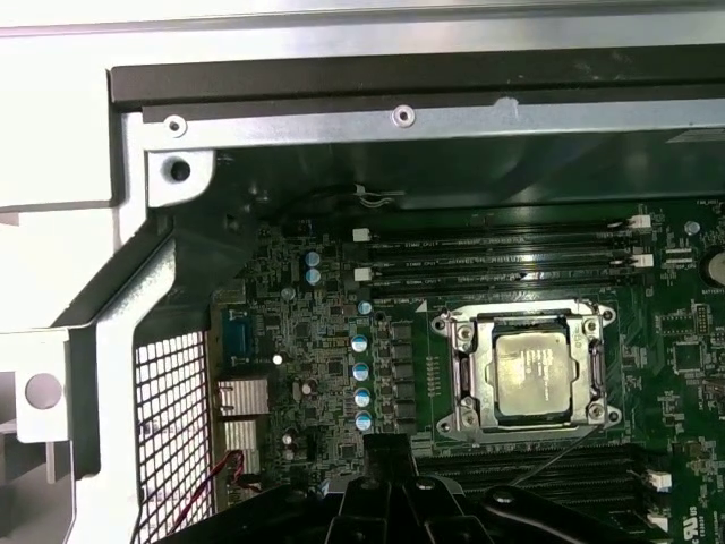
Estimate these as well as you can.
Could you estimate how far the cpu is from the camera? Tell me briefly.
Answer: 23.9cm or so.
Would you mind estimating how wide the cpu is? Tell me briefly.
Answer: That'd be about 4.3cm.
